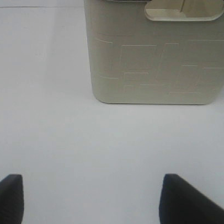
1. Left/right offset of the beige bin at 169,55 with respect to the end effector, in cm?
For the beige bin at 169,55: 11.1 cm right.
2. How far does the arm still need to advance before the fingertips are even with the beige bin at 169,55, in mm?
Close to 280 mm.
